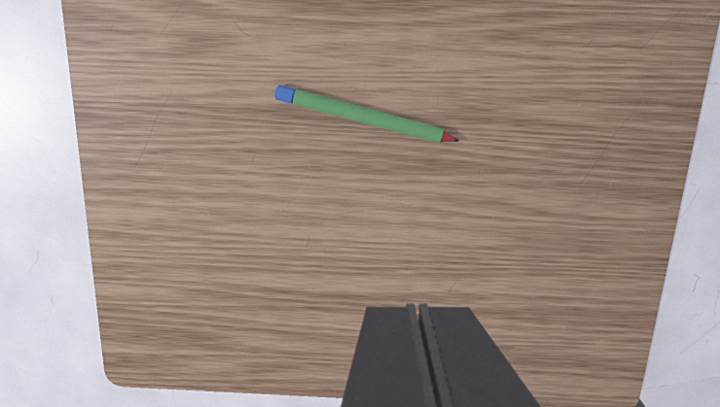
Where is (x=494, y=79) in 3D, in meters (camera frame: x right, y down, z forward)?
(0.083, -0.077, 0.333)

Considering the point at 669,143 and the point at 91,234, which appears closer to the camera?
the point at 669,143

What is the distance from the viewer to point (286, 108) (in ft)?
1.123

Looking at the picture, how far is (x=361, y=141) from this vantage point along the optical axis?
34.7 cm

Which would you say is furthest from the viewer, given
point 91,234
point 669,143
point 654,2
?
point 91,234

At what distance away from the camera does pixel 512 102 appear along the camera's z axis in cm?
33.6

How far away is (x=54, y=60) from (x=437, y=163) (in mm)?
253

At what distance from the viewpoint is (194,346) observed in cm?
39.4

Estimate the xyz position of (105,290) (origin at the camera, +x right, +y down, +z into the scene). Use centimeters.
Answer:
(-18.2, 6.3, 38.3)

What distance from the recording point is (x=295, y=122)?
0.345 m

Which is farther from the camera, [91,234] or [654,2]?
[91,234]

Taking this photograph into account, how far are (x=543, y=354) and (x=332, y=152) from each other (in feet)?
0.685

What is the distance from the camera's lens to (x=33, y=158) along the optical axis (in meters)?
0.359

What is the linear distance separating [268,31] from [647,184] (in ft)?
0.854

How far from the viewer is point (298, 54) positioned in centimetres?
33.3

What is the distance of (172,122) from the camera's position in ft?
1.140

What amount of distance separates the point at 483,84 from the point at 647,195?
13.2 centimetres
